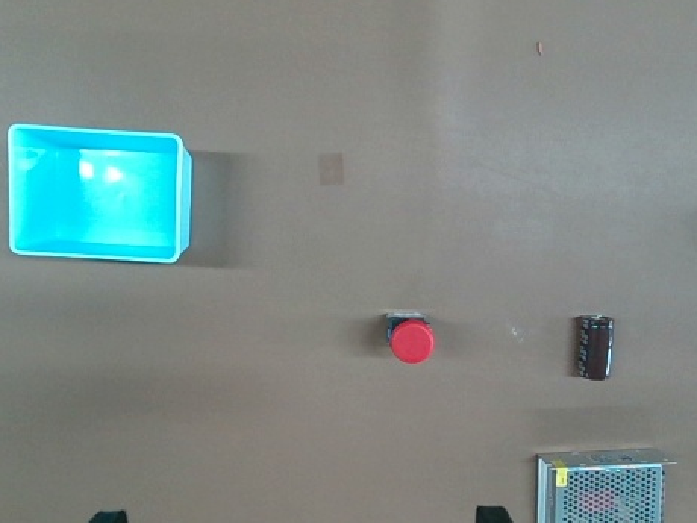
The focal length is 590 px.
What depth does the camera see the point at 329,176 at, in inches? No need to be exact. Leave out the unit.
23
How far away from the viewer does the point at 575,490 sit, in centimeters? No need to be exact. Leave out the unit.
57
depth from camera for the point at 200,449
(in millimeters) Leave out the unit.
586
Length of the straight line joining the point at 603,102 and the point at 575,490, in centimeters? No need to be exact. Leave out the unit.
38
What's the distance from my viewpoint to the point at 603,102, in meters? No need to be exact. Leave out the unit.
0.58
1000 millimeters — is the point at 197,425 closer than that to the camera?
yes
